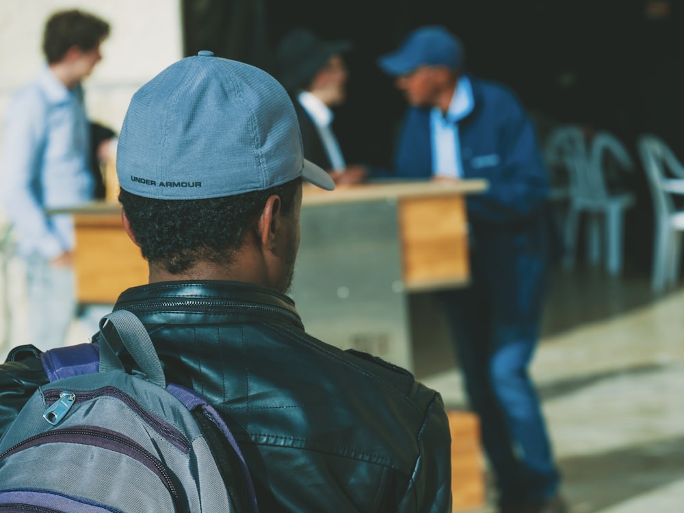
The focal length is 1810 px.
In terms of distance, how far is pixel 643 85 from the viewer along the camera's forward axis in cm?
1861

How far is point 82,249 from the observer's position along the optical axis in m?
6.25

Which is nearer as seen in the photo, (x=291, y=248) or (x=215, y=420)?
(x=215, y=420)

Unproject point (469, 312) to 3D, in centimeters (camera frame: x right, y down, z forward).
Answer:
(52, 23, 736)

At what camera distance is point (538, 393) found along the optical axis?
33.9ft

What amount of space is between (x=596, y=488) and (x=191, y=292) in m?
5.53

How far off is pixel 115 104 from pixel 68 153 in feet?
4.53

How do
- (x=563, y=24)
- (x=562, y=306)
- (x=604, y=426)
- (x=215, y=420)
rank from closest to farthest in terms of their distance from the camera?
1. (x=215, y=420)
2. (x=604, y=426)
3. (x=562, y=306)
4. (x=563, y=24)

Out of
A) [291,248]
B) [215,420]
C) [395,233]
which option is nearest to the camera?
[215,420]

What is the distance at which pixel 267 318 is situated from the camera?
2.14m

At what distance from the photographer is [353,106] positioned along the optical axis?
20781mm

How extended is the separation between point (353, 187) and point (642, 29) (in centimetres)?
1569

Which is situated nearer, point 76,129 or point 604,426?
point 76,129

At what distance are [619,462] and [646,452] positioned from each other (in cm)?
25

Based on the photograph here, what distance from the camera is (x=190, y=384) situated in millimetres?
2077

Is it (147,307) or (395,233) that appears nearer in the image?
(147,307)

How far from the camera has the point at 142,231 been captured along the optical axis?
2232 mm

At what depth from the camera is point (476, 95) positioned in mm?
7167

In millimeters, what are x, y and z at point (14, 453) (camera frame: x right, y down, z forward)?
(-330, 199, 1824)

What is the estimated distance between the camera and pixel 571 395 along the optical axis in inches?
398

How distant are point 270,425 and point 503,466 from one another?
5329 millimetres

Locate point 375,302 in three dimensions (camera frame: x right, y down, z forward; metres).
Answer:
(0.11, 0.16, 6.26)

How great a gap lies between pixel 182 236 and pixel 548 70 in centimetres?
2456
